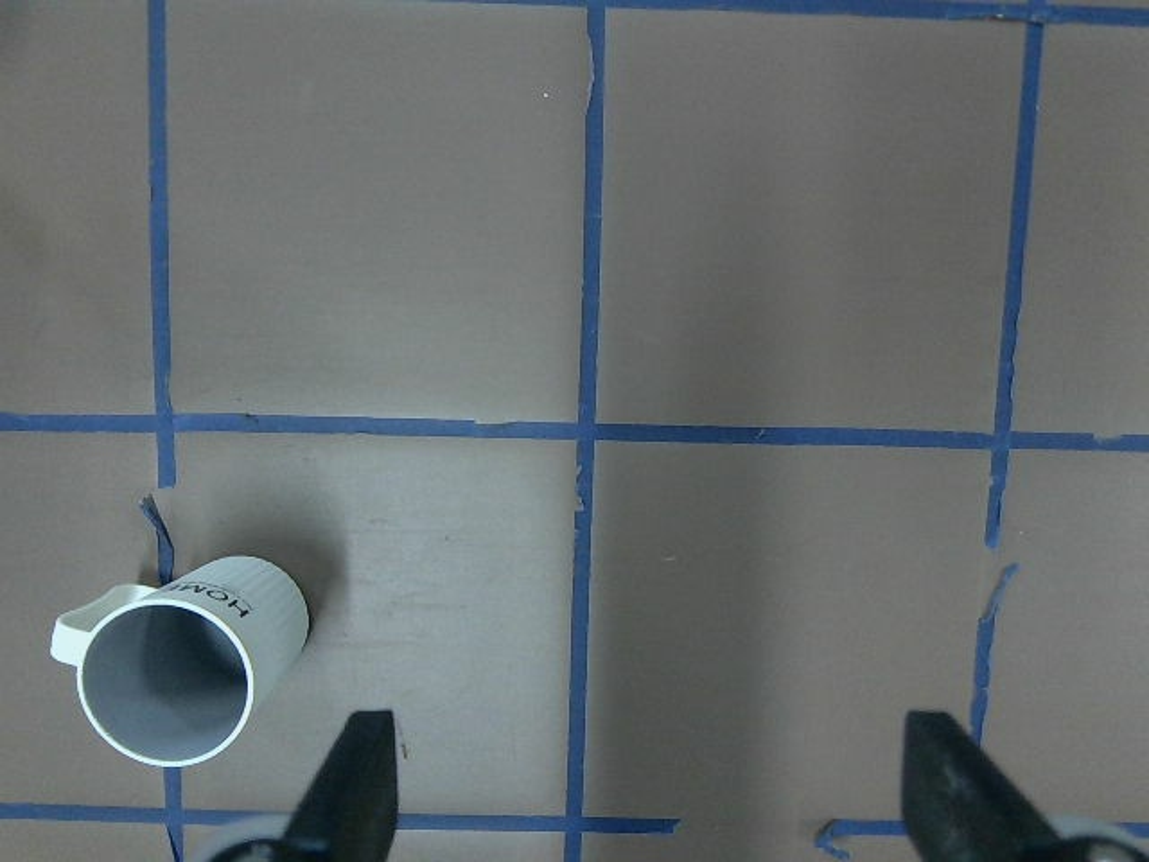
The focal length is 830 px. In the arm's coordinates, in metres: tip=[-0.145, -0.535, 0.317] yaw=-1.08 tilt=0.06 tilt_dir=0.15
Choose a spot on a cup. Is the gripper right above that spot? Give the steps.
Cup: at (176, 659)
Spot straight below the gripper: (594, 501)
Offset right in the image ≈ -0.236 m
Offset up in the image ≈ -0.080 m
Image right, in the arm's axes = (cos(yaw), sin(yaw)) = (cos(-1.08), sin(-1.08)) = (0.471, -0.882)
Image up, in the arm's axes = (-sin(yaw), cos(yaw)) = (0.882, 0.471)
Move = offset right × image right + offset up × image up = -0.236 × (0.471, -0.882) + (-0.080) × (0.882, 0.471) = (-0.182, 0.170) m
Goal = tip + move = (-0.145, -0.535) + (-0.182, 0.170) = (-0.327, -0.365) m
Length of the move = √((-0.182)² + 0.170²) = 0.249 m
Lined up (within 0.02 m)? 0.249 ≥ 0.02, so no
